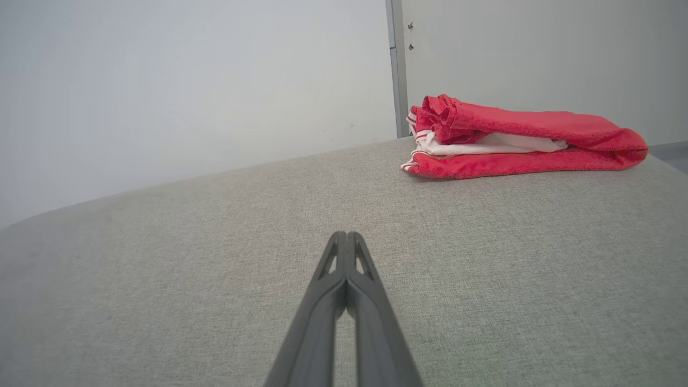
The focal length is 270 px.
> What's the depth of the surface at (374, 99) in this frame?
Close to 22.0 inches.
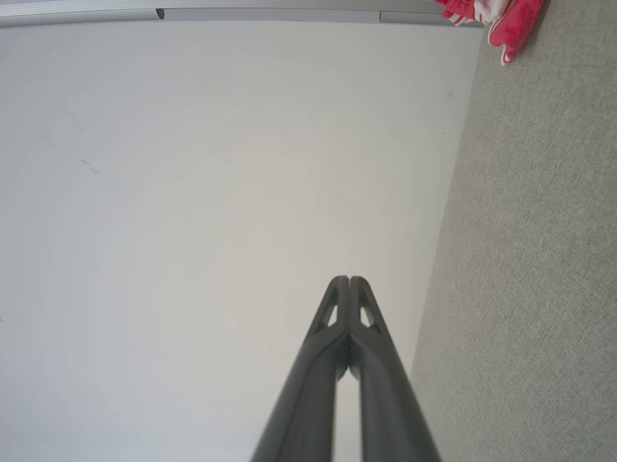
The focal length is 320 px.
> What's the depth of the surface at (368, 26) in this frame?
Close to 18.8 inches.
